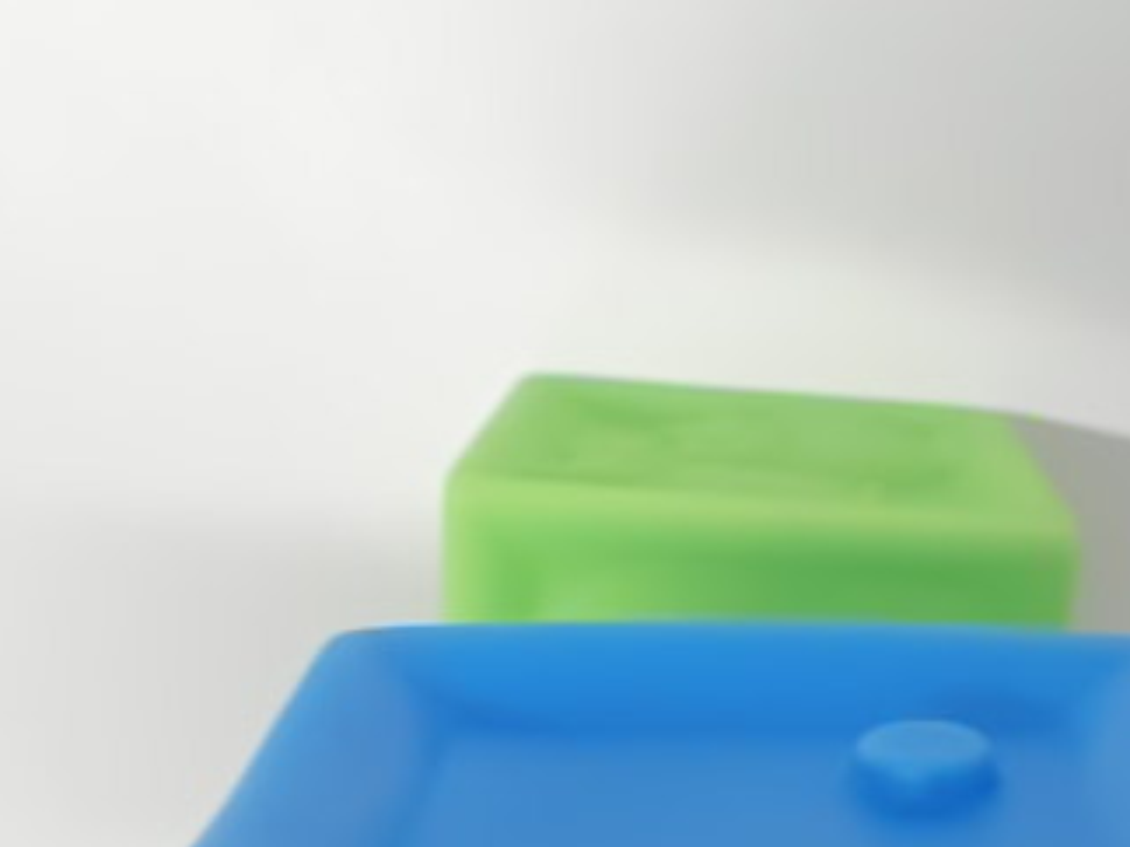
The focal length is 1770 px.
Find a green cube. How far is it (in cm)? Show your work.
Pixel: (610, 502)
Edge pixels: (449, 497), (1065, 505)
Size in the image = √((1065 − 449)² + (505 − 497)²) = 616 px
Real size ≈ 5.2 cm
Distance from the camera = focal length × real size ÷ size in the image = 1770 × 5.2 ÷ 616 = 14.9 cm
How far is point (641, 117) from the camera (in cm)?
18.2
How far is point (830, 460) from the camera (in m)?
0.164
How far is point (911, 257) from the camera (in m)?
0.185
